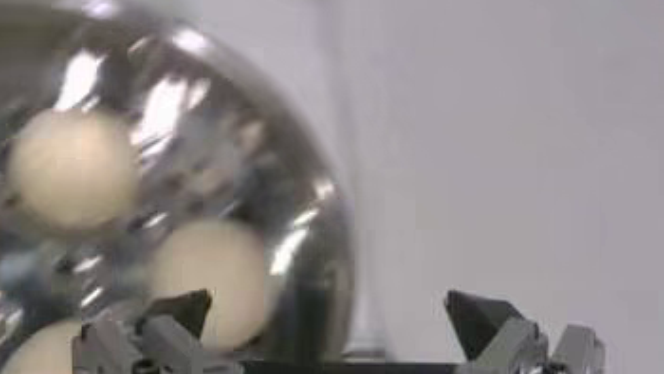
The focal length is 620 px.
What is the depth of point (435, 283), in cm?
54.3
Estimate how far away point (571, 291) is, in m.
0.408
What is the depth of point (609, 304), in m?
0.381
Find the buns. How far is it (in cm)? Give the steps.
Position in the image: (69, 164)
Opposite edges: (8, 170), (139, 170)
Apparent size = 139 - 8 = 131 px
True size ≈ 7.2 cm
Depth = focal length · true size / apparent size = 620 · 7.2 / 131 = 34.1 cm
